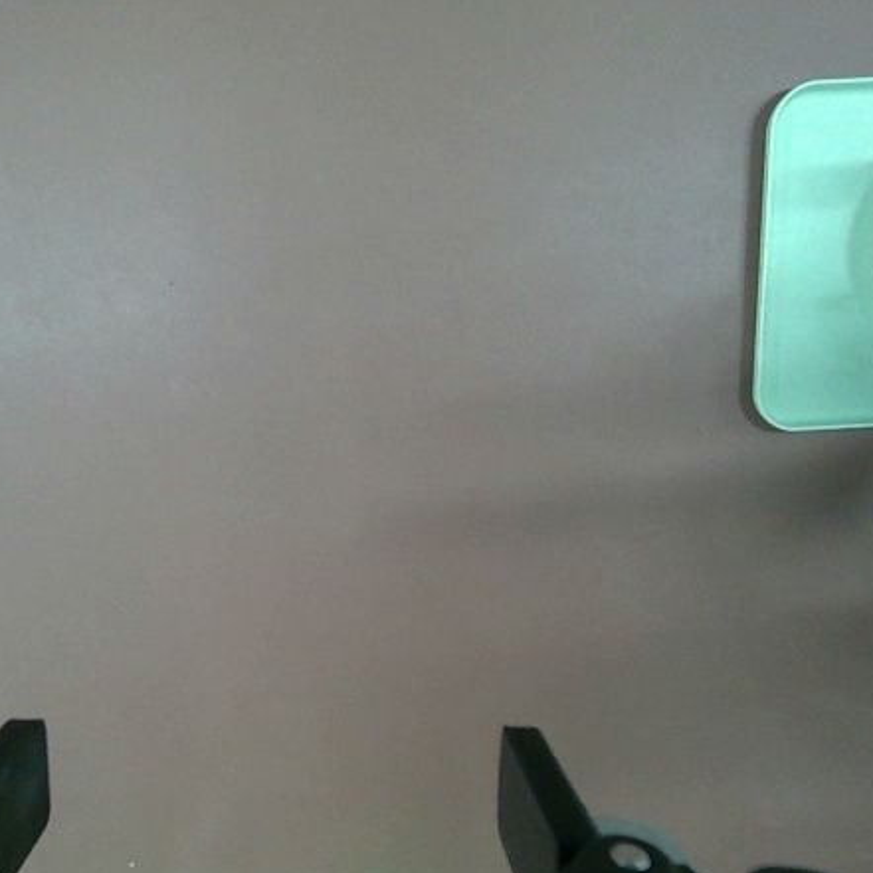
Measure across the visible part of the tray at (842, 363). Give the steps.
Actual size: about 26.6 cm
Opposite edges: (851, 80), (851, 426)
Size in the image = 426 - 80 = 346 px
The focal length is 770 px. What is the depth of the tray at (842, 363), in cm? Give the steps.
Depth = focal length * actual size / size in the image = 770 * 26.6 / 346 = 59.2 cm
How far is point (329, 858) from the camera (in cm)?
68.8
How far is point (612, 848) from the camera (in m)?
0.107
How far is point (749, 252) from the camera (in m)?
0.603
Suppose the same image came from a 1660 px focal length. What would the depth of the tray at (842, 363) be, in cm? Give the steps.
Depth = focal length * actual size / size in the image = 1660 * 26.6 / 346 = 127.6 cm
